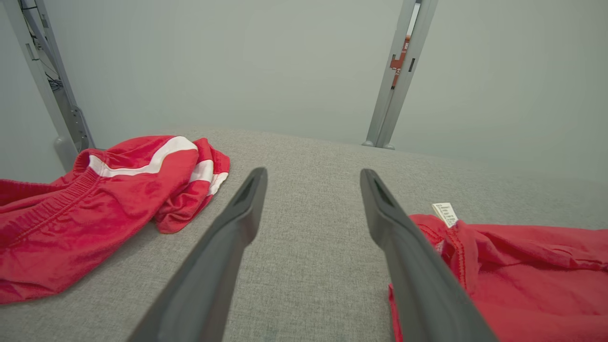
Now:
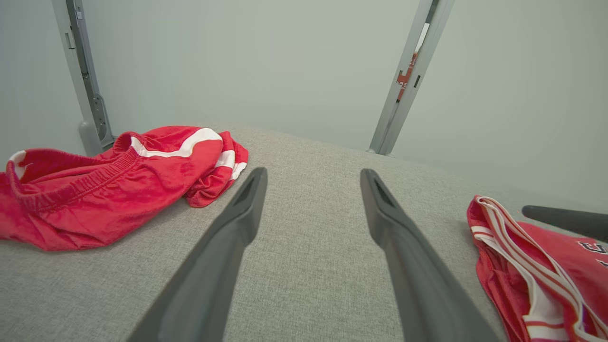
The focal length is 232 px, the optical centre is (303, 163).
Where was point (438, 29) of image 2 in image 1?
[429, 10]
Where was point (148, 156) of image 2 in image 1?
[111, 175]
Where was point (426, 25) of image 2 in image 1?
[417, 6]
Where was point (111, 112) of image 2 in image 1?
[92, 124]
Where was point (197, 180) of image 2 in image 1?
[165, 202]
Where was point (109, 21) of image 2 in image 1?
[78, 27]
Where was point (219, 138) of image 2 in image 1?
[194, 148]
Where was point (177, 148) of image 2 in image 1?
[147, 162]
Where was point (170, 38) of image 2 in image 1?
[144, 39]
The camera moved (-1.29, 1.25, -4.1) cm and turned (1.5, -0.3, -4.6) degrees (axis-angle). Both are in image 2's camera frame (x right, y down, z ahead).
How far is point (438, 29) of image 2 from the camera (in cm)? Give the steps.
Match in image 1: (429, 10)
Lens distortion: small
Corrected for the turn = (429, 10) rotated by (-1.5, 0.3, 4.6) degrees = (440, 29)
Disparity in x = 440 - 438 = 2 px, too small to triangulate
Depth ≈ 59.9 cm
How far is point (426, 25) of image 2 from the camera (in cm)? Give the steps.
Match in image 1: (417, 6)
Lens distortion: small
Corrected for the turn = (417, 6) rotated by (-1.5, 0.3, 4.6) degrees = (428, 24)
Disparity in x = 428 - 426 = 2 px, too small to triangulate
Depth ≈ 60.5 cm
